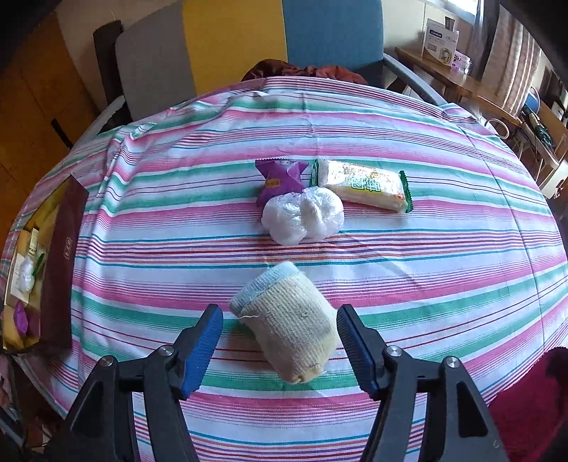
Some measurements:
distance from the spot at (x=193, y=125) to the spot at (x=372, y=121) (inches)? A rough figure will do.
roughly 11 inches
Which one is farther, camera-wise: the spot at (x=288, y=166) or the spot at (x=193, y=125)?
the spot at (x=193, y=125)
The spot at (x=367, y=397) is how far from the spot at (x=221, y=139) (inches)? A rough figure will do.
roughly 13 inches
